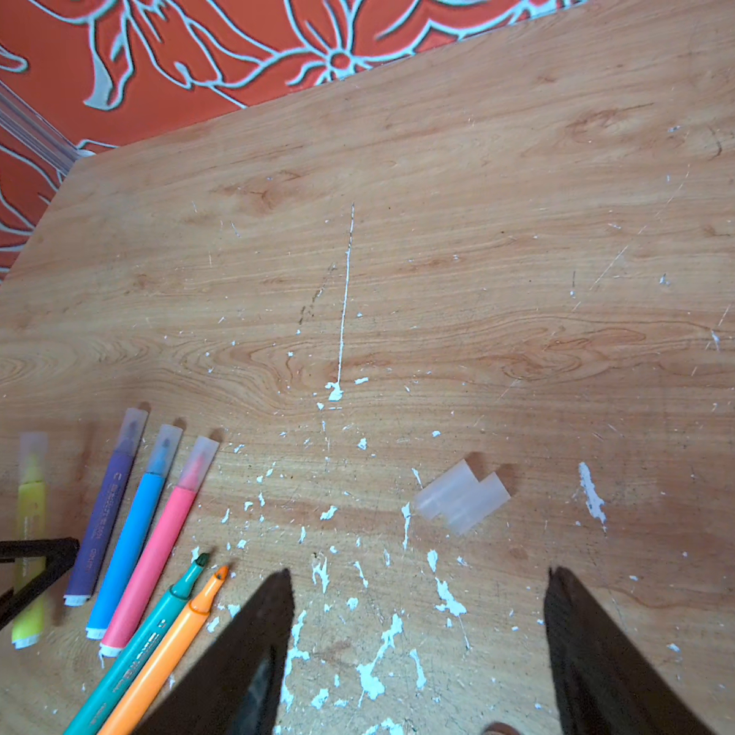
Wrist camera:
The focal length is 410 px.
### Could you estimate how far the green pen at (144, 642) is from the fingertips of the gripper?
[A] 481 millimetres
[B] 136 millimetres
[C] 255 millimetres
C

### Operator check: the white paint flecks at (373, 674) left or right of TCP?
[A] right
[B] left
B

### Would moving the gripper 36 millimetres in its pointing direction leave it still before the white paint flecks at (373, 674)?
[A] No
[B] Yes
B

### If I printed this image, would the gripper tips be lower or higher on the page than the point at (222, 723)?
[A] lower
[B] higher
B

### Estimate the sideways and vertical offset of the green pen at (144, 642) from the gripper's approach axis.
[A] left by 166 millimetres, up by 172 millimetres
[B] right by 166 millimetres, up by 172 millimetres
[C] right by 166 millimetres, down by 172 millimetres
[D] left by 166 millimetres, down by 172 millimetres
D

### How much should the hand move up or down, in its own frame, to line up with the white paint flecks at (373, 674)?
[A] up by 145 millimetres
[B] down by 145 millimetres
B

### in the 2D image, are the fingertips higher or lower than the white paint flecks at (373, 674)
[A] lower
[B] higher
B

